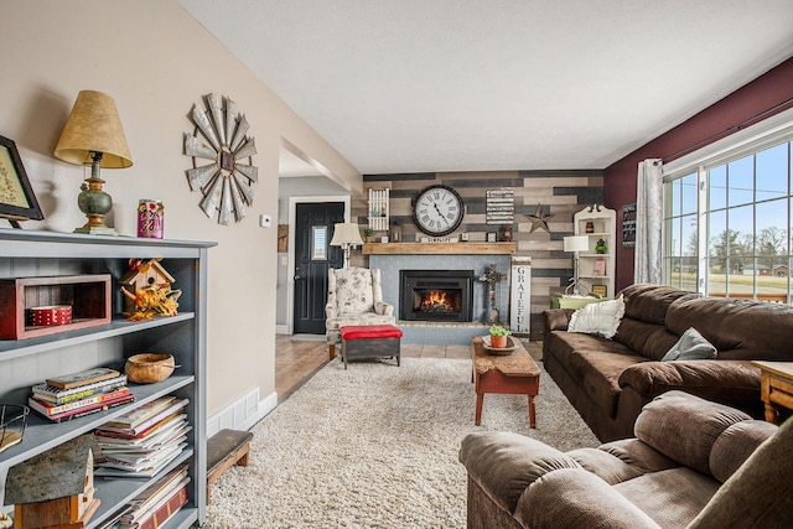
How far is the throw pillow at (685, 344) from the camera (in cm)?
236.1
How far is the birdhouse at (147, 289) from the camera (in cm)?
161.8
